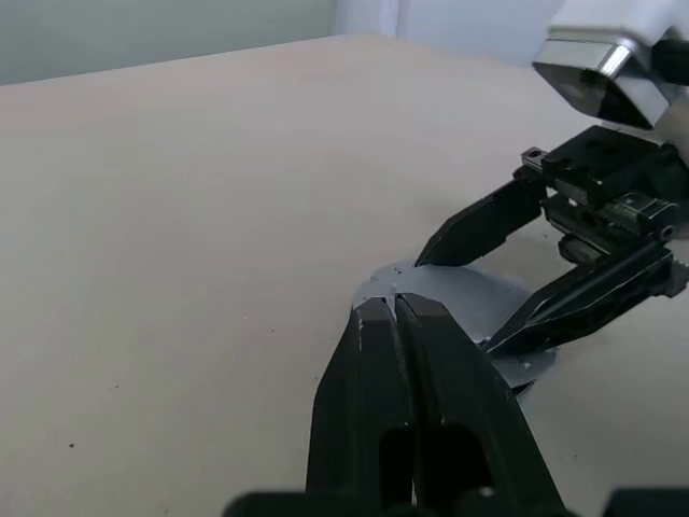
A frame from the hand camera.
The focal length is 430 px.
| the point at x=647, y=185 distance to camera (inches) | 6.4 |
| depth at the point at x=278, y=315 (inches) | 8.5 |
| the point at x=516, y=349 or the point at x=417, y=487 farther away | point at x=516, y=349 |
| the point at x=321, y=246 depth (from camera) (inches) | 10.3 |
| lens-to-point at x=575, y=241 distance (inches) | 7.6 |
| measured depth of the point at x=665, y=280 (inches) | 6.1 |
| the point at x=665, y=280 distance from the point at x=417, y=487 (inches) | 5.7 |
